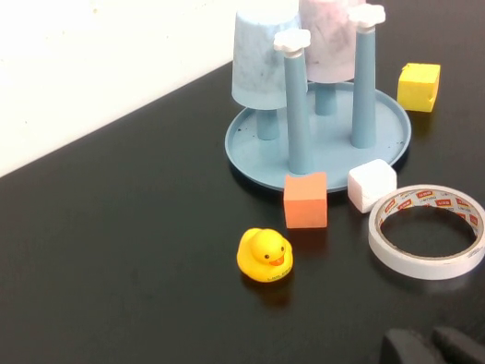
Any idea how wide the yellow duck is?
49 mm
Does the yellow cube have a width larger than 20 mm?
yes
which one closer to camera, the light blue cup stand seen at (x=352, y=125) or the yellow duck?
the yellow duck
